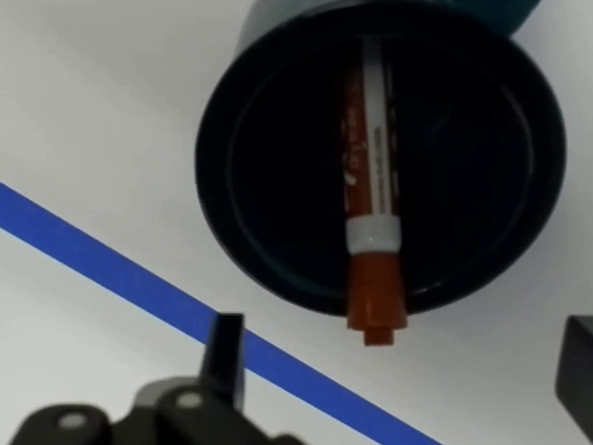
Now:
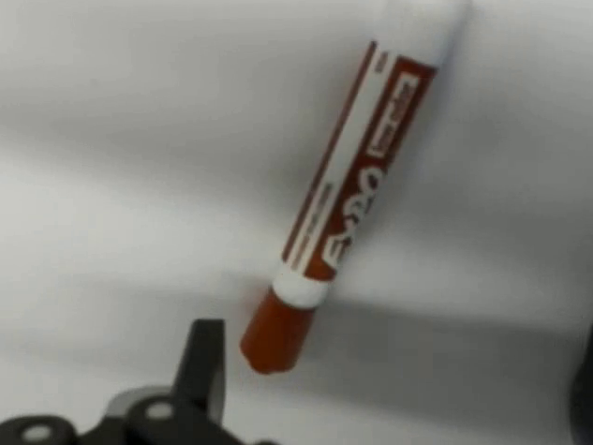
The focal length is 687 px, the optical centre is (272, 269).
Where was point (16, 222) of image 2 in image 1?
out of view
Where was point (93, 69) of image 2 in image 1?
out of view
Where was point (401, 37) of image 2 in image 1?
out of view
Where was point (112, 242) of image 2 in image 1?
out of view
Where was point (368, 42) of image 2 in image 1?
out of view
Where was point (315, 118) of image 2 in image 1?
out of view
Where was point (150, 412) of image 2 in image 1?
on the gripper
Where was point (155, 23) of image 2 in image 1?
out of view
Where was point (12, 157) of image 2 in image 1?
out of view
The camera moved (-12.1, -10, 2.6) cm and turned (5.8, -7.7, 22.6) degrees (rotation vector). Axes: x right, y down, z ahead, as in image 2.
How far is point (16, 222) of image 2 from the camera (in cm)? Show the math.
Same point in image 1: out of view, so can't triangulate
Depth by eye ≈ 19.5 cm
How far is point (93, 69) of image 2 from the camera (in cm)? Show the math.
Same point in image 1: out of view, so can't triangulate
Depth by eye ≈ 17.5 cm
